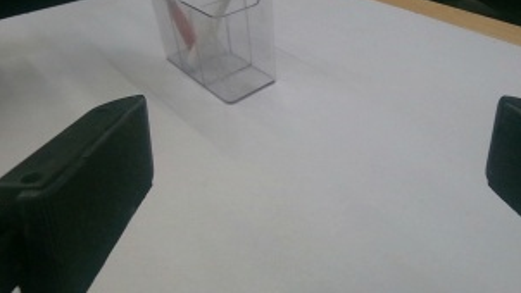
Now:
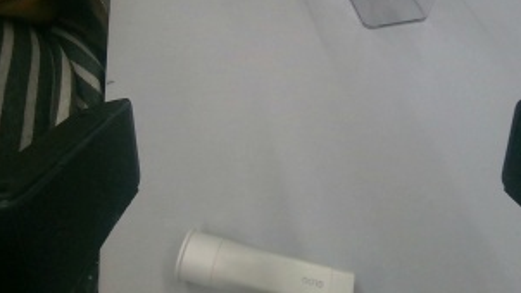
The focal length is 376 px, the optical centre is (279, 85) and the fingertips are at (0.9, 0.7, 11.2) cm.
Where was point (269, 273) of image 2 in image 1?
out of view
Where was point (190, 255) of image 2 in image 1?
out of view
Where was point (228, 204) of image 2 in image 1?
out of view
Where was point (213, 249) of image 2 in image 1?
out of view
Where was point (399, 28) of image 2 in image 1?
[257, 94]
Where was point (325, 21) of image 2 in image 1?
[191, 114]
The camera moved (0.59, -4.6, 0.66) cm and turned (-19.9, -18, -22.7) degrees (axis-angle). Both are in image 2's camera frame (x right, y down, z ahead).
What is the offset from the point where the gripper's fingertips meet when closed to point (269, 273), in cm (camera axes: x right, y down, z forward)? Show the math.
In image 1: out of view, so can't triangulate
Estimated depth ≈ 18.3 cm
Right of the camera = (x − centre x) × depth / focal length = (269 − 279) × 18.3 / 376 = -0.5 cm
Down from the camera = (y − centre y) × depth / focal length = (273 − 85) × 18.3 / 376 = 9.2 cm
Offset = (right, down, depth) − fingertips = (-0.5, 9.2, 18.3) − (0.9, 0.7, 11.2) = (-1.4, 8.5, 7.1) cm
Between the fingers? no
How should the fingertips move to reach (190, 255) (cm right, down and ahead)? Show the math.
In image 1: out of view, so can't triangulate
Estimated depth ≈ 18.6 cm
Right of the camera = (x − centre x) × depth / focal length = (190 − 279) × 18.6 / 376 = -4.4 cm
Down from the camera = (y − centre y) × depth / focal length = (255 − 85) × 18.6 / 376 = 8.4 cm
Offset = (right, down, depth) − fingertips = (-4.4, 8.4, 18.6) − (0.9, 0.7, 11.2) = (-5.3, 7.7, 7.4) cm
Between the fingers? no
